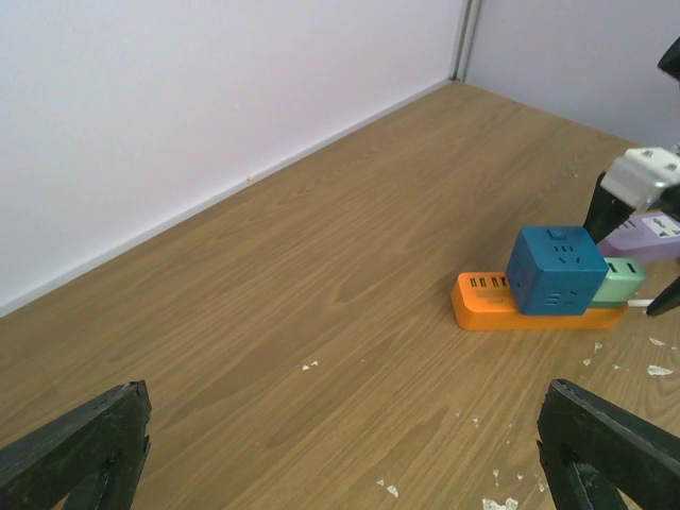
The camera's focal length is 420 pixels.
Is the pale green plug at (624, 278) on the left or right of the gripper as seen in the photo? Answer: Right, as far as I can tell.
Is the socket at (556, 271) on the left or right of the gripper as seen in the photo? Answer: Right, as far as I can tell.
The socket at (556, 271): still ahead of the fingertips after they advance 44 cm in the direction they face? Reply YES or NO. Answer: NO
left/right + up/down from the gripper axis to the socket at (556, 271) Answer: Aligning the claw with the socket at (556, 271) in the gripper frame takes 17.7 cm right and 8.3 cm down.
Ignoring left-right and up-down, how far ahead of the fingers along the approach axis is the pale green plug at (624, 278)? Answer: Around 24.3 cm forward.
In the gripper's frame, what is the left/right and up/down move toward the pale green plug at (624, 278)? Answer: It's 24.6 cm right and 9.7 cm down in the gripper's frame.
